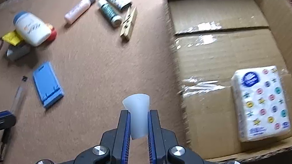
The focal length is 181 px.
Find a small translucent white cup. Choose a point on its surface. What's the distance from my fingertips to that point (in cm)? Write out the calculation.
Where the fingertips would meet: pixel (139, 118), depth ≈ 12.9 cm
Small translucent white cup: pixel (137, 104), depth ≈ 12.8 cm
Forward = object depth − fingertip depth = 12.8 − 12.9 = -0.1 cm
Right of the fingertips ≈ -0.2 cm
Down from the fingertips ≈ -1.0 cm
Distance = √(forward² + right² + down²) = √((-0.1)² + (-0.2)² + (-1.0)²) = 1.0 cm
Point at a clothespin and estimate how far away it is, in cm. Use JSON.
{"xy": [129, 24], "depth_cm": 25.9}
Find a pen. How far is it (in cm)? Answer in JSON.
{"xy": [18, 98], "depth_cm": 25.1}
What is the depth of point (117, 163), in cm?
7.2
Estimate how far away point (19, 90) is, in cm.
25.7
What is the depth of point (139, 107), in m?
0.13
